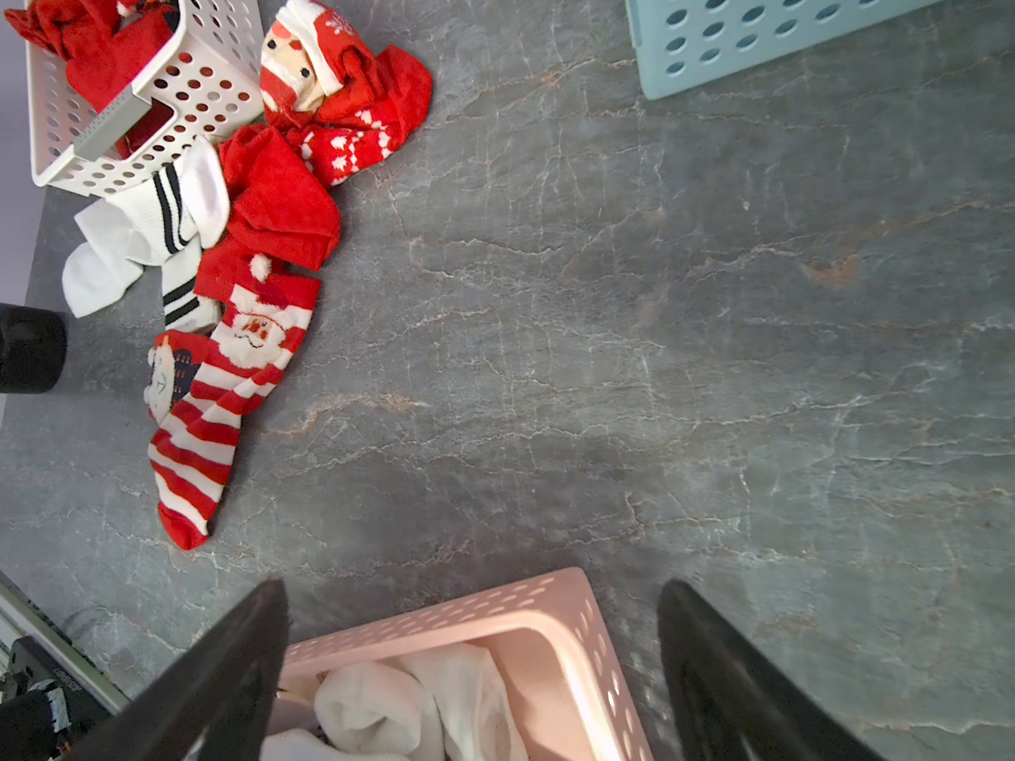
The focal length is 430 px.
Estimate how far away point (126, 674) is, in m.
0.385
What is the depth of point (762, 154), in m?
0.210
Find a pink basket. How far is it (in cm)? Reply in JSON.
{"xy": [536, 620], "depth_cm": 15.5}
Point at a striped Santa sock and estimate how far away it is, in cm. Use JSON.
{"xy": [269, 300], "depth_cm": 32.6}
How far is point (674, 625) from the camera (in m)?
0.087
